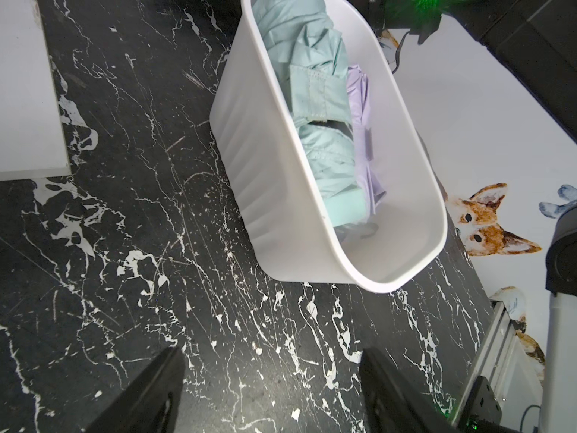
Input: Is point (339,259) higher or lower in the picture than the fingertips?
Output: Higher.
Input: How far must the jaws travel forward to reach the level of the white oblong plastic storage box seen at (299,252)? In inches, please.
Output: 4.0 in.
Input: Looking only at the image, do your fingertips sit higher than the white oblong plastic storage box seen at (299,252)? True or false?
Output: False.
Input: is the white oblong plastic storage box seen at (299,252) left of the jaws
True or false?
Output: False.
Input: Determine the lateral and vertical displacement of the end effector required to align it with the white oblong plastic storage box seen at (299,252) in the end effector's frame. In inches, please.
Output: Right by 0.8 in / down by 0.9 in.
